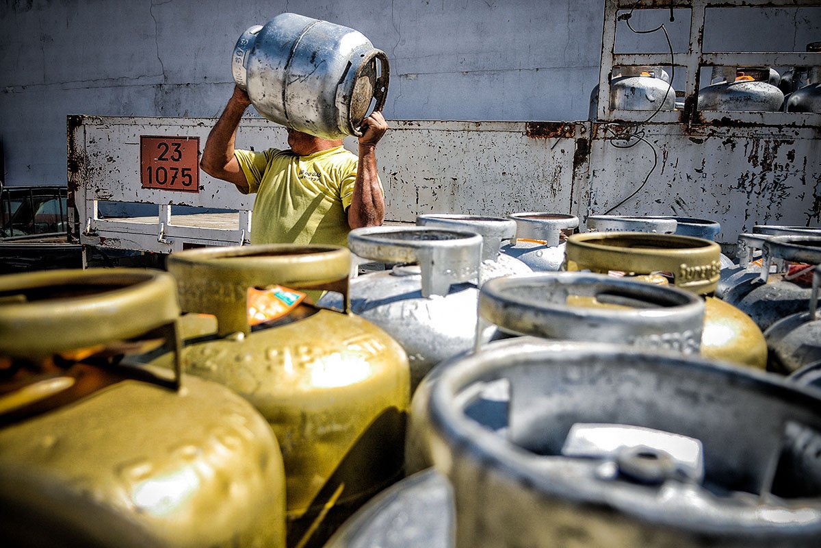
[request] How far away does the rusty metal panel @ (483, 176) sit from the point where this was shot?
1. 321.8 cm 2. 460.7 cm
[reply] 1
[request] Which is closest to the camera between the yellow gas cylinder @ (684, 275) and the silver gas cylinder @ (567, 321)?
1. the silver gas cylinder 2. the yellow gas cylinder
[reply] 1
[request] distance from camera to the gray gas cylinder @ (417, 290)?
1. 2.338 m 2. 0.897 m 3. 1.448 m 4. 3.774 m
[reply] 3
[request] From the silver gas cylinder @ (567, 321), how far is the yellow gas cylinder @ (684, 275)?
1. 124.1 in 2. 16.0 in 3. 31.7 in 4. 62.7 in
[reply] 2
